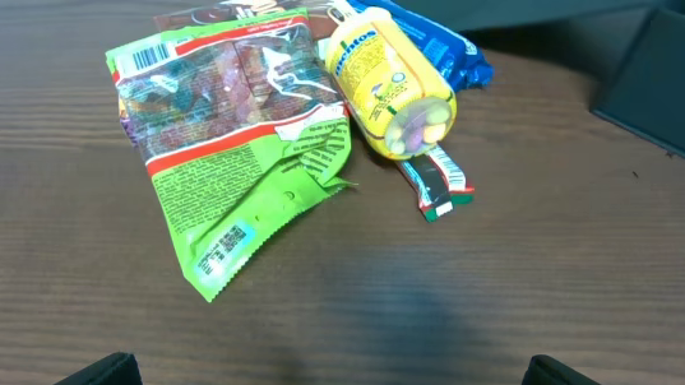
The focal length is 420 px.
Suppose the blue packet at pixel (449, 51) gets carried past the green snack packet at pixel (231, 101) to its far side. Would it go right or left across the image?
Answer: left
To drag the blue packet at pixel (449, 51) away from the green snack packet at pixel (231, 101), should I pull it rightward in the picture?
Answer: yes
